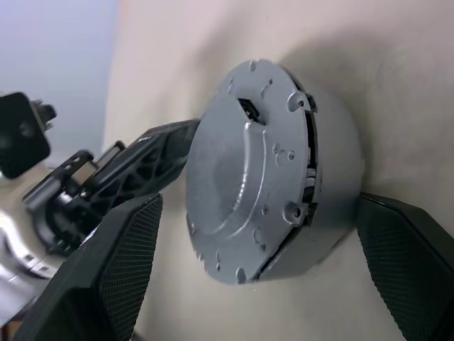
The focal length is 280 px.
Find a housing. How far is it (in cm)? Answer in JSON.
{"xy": [333, 178], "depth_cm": 8.2}
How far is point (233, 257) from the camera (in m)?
0.097
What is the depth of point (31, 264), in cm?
15.1
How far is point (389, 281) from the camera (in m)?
0.076
